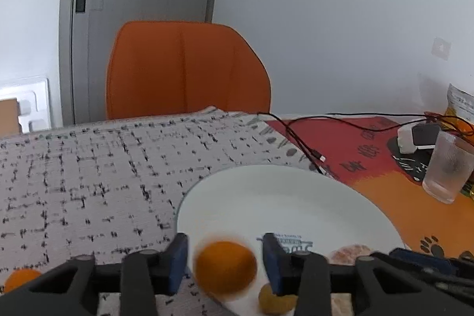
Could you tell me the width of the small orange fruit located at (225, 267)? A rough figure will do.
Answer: 31 millimeters
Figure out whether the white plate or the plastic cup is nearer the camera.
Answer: The white plate
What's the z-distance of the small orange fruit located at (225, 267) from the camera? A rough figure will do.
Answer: 134 millimeters
